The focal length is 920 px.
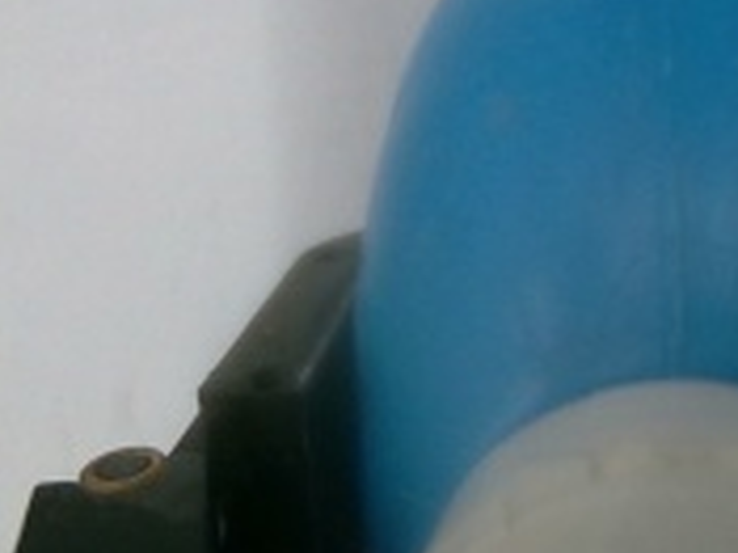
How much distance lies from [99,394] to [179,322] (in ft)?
0.146

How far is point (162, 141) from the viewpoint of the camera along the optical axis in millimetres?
327

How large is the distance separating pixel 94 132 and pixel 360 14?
0.339ft

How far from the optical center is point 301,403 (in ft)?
0.254

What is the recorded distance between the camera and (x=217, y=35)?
0.312m

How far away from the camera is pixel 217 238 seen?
32.9cm

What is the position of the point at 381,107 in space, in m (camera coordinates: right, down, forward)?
(0.005, -0.054, 0.299)

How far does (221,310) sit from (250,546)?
0.257 metres

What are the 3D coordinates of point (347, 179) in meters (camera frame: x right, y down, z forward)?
(-0.005, -0.032, 0.308)

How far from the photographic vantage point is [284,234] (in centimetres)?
31.9

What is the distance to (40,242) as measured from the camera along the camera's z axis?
0.352m

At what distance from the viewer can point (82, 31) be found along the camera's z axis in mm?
328

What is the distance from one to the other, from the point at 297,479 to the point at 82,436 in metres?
0.305

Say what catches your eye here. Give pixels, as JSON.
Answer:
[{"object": "blue bottle", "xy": [685, 204]}]

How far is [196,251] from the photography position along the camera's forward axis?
1.091ft
